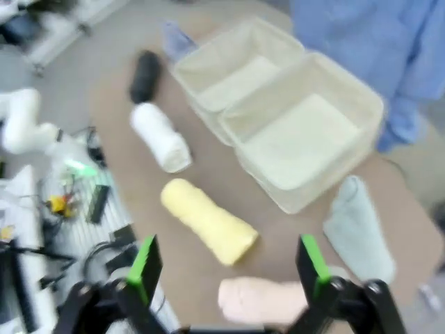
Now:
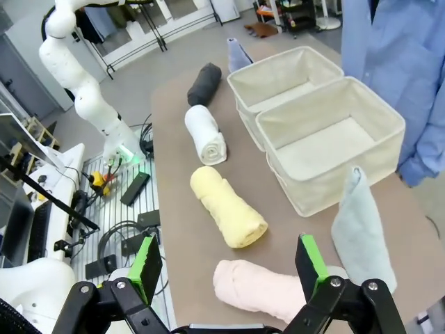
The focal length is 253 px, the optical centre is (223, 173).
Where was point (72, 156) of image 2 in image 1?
[22, 181]
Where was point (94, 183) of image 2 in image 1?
[54, 209]
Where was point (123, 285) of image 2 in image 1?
on the gripper
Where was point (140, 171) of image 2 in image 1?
[96, 184]
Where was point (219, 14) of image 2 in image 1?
out of view
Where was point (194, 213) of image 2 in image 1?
[173, 230]
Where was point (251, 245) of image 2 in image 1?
[244, 257]
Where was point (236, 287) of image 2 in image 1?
[245, 307]
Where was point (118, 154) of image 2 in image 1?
[69, 171]
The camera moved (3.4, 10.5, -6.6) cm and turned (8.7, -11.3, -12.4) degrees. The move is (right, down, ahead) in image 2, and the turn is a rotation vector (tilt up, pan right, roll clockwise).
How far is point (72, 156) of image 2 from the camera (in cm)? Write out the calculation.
In image 1: (22, 181)
Lens distortion: too large to triangulate
Depth ≈ 120.4 cm
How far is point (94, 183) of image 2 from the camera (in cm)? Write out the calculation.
In image 1: (54, 209)
Lens distortion: too large to triangulate
Depth ≈ 97.7 cm
